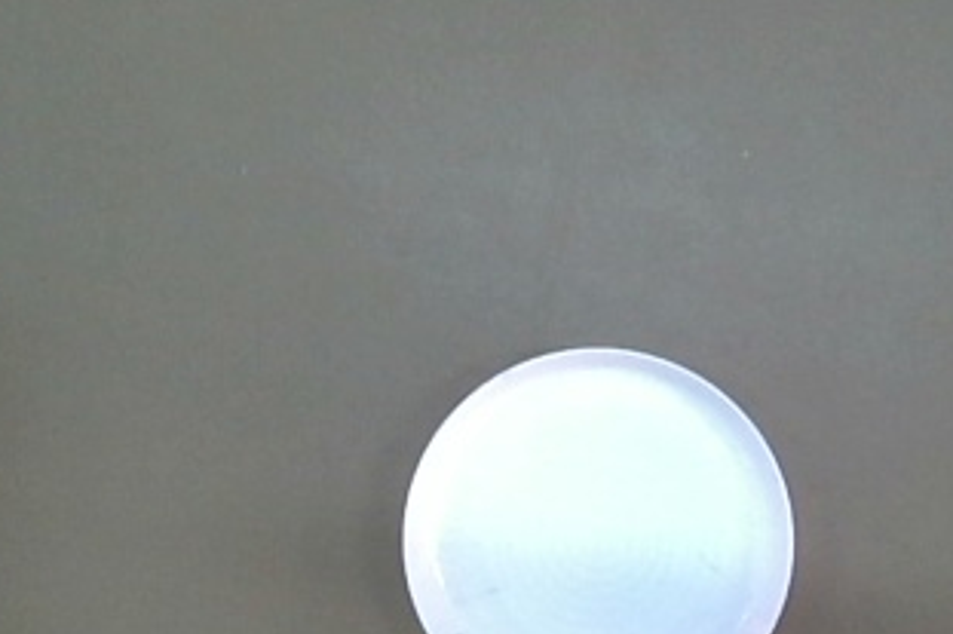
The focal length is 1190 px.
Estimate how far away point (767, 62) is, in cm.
56.5
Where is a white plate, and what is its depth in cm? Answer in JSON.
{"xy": [596, 528], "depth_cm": 57.7}
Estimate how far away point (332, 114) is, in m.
0.57
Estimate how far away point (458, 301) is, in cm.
57.9
